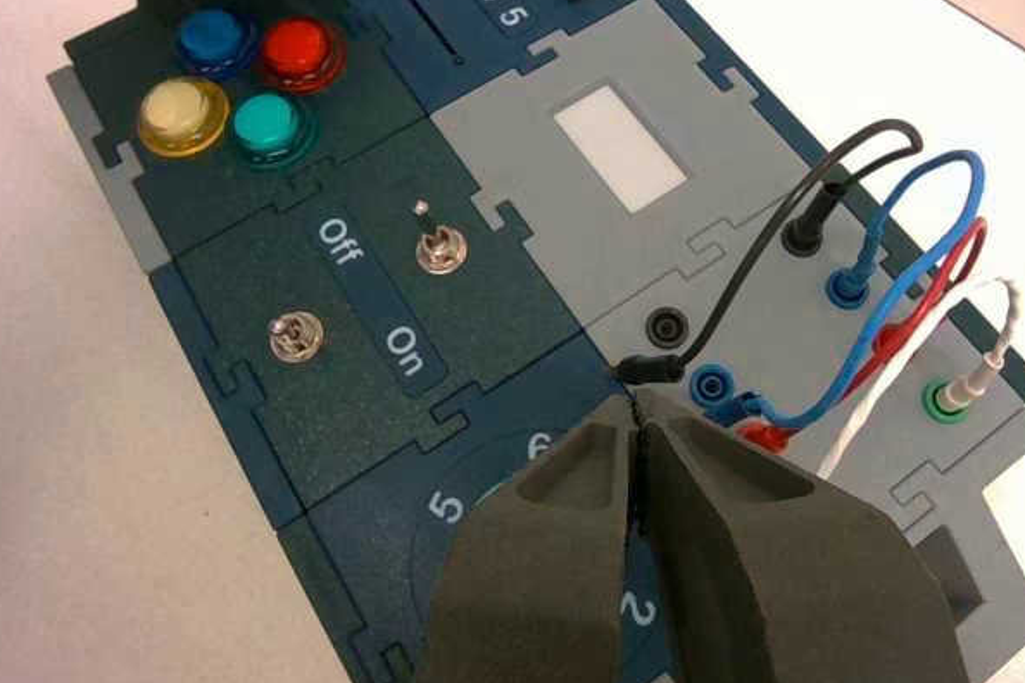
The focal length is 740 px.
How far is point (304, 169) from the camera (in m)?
0.255
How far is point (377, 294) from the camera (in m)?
0.238
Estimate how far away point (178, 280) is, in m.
0.241
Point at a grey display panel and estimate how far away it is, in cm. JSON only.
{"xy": [618, 149], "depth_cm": 25.9}
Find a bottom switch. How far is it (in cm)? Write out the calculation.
Location: (292, 333)
Edge pixels: (268, 337), (325, 337)
Span in the image = 325 − 268 = 57 px
Real span ≈ 1.8 cm
Distance = focal length × real span / span in the image = 740 × 1.8 / 57 = 23.4 cm
